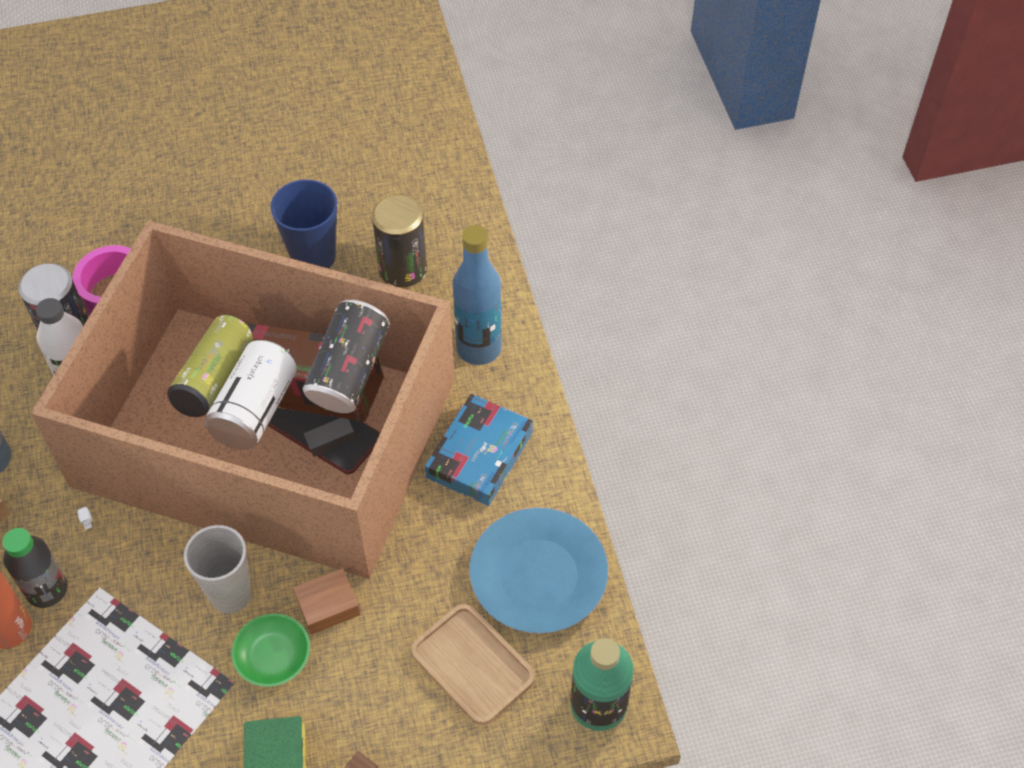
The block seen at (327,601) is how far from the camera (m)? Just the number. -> 1.70
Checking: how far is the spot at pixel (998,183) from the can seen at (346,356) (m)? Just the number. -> 2.12
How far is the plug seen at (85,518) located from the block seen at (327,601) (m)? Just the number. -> 0.33
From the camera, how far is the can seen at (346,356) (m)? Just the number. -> 1.71
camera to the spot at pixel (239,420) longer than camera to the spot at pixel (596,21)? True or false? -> False
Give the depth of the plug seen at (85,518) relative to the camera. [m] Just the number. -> 1.78
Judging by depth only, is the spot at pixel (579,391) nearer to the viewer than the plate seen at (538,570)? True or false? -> False
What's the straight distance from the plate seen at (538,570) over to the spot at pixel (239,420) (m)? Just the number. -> 0.39
